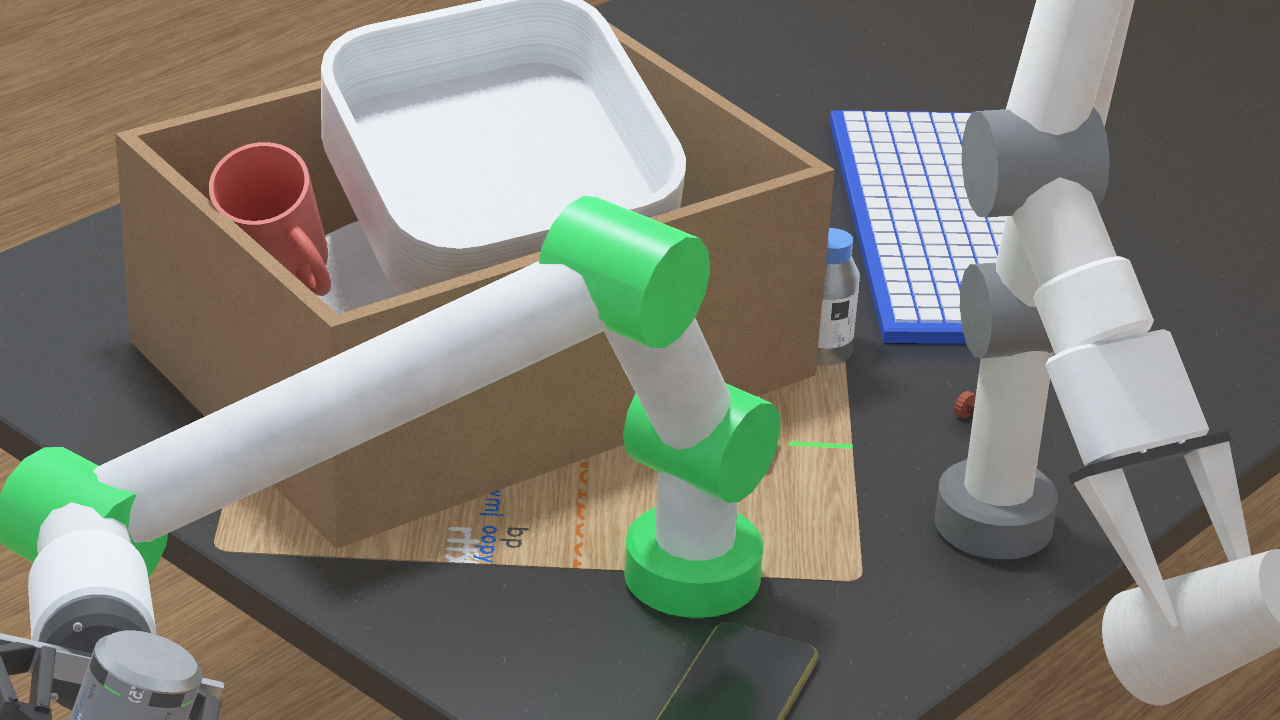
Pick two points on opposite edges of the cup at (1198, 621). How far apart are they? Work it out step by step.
True size ≈ 5.8 cm
Edges: (1185, 574), (1214, 679)
Apparent size = √((1214 - 1185)² + (679 - 574)²) = 109 px
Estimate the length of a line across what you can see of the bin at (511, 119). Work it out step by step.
True size ≈ 22.1 cm
Edges: (336, 174), (641, 80)
Apparent size = √((641 - 336)² + (174 - 80)²) = 319 px
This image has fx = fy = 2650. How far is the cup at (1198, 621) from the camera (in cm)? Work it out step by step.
Distance from the camera = focal length · true size / apparent size = 2650 · 5.8 / 109 = 141.0 cm
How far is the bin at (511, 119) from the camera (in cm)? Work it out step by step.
Distance from the camera = focal length · true size / apparent size = 2650 · 22.1 / 319 = 183.6 cm
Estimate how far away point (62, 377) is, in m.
1.888
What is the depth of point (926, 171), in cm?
217.8
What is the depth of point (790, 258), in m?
1.857
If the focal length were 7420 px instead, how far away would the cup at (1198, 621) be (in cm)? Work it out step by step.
Distance from the camera = focal length · true size / apparent size = 7420 · 5.8 / 109 = 394.8 cm
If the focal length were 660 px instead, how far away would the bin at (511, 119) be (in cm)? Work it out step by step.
Distance from the camera = focal length · true size / apparent size = 660 · 22.1 / 319 = 45.7 cm
